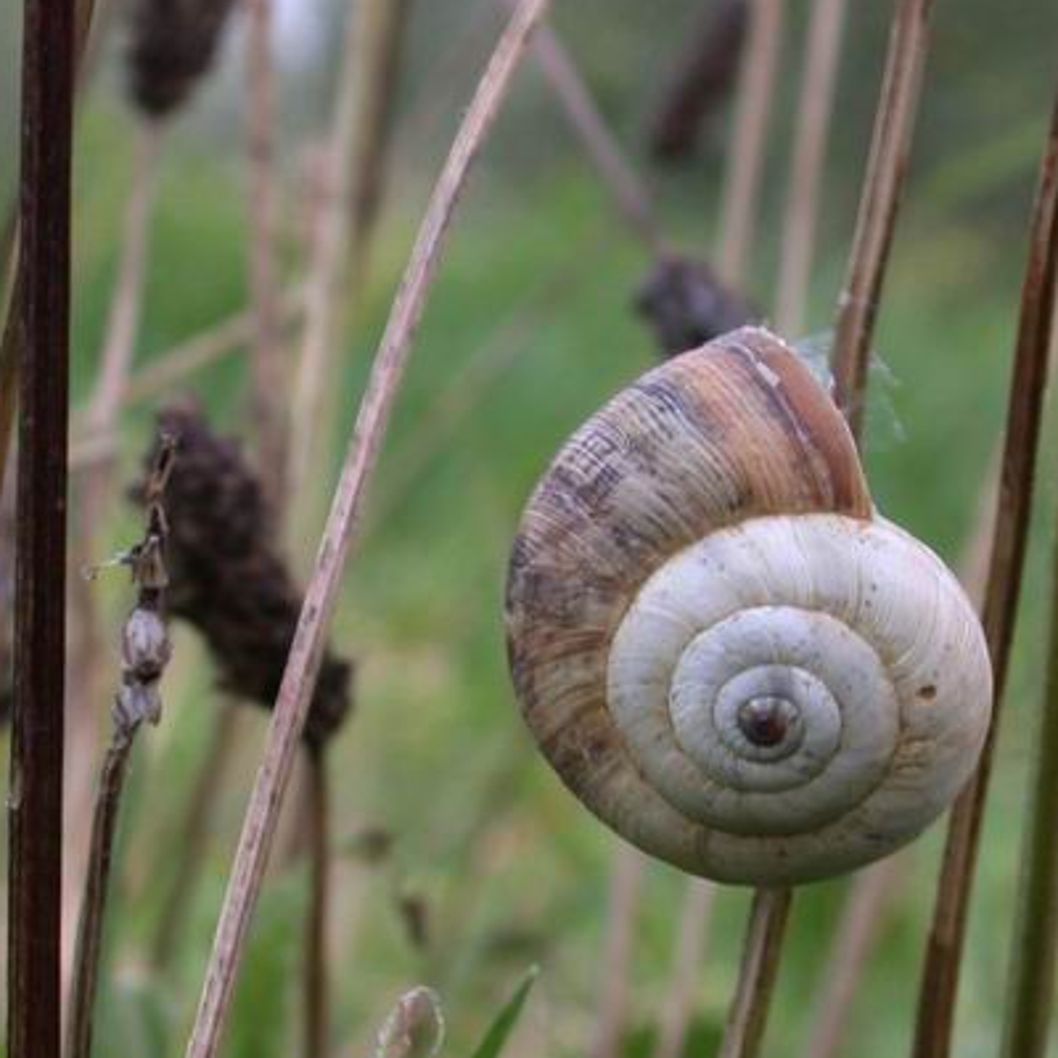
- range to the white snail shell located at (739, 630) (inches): 5.1
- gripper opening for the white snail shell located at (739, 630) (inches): 0.6
